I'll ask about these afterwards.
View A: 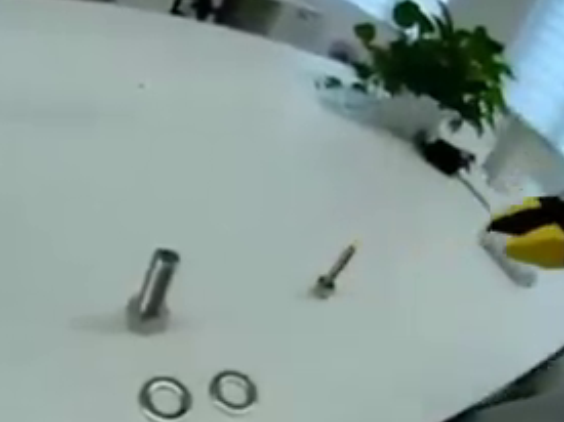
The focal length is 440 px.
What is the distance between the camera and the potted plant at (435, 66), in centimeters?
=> 94.3 cm
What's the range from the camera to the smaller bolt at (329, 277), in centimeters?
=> 41.5 cm
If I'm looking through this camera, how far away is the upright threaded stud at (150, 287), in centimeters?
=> 28.2 cm
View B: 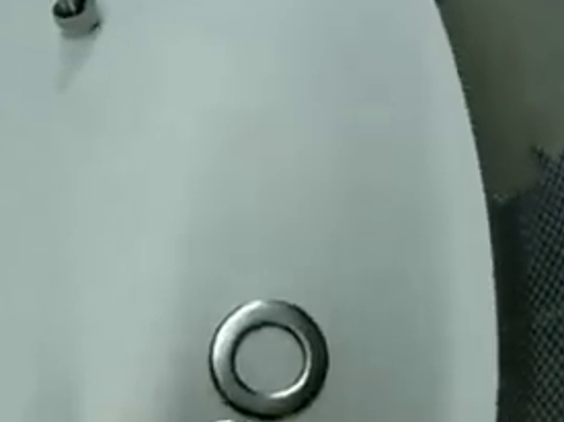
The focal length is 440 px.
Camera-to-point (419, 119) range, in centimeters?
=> 16.8 cm
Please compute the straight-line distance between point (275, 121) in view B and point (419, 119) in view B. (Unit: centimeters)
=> 5.9 cm
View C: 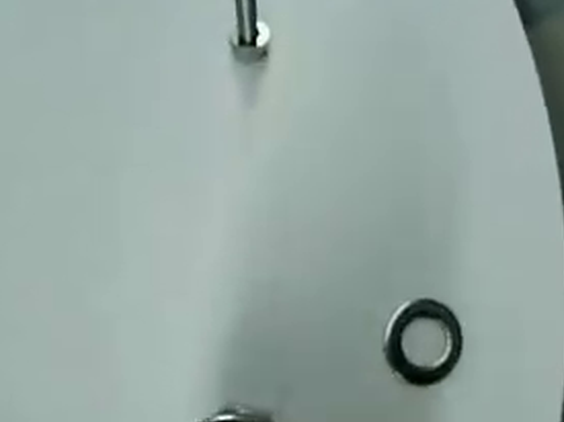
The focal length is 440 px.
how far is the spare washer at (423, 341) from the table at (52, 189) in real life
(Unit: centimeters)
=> 18.5 cm
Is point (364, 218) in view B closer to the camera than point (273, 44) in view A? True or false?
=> True
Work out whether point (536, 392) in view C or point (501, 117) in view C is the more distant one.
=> Point (501, 117) in view C
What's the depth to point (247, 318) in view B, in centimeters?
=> 13.1 cm
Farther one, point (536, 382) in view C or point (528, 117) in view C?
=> Point (528, 117) in view C
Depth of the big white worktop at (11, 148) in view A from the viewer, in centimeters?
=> 39.3 cm
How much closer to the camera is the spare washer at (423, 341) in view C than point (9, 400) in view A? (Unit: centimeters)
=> 3.3 cm
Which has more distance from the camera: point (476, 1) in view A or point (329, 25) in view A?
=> Point (329, 25) in view A
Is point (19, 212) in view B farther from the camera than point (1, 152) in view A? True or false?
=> False
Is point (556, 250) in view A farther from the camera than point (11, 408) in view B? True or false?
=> True
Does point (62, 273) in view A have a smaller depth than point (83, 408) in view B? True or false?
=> False
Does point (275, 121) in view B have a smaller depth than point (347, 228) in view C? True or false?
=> True
